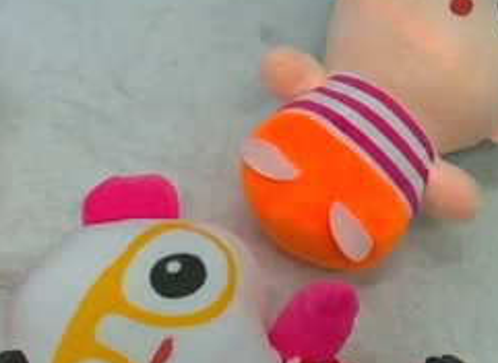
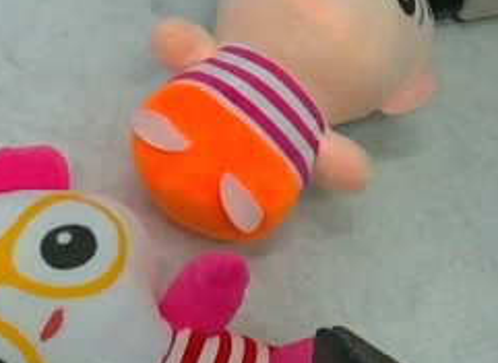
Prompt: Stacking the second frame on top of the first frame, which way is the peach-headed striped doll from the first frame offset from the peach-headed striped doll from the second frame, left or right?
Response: right

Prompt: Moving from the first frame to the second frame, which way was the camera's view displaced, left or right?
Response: right

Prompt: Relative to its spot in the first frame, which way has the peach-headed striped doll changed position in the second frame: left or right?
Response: left

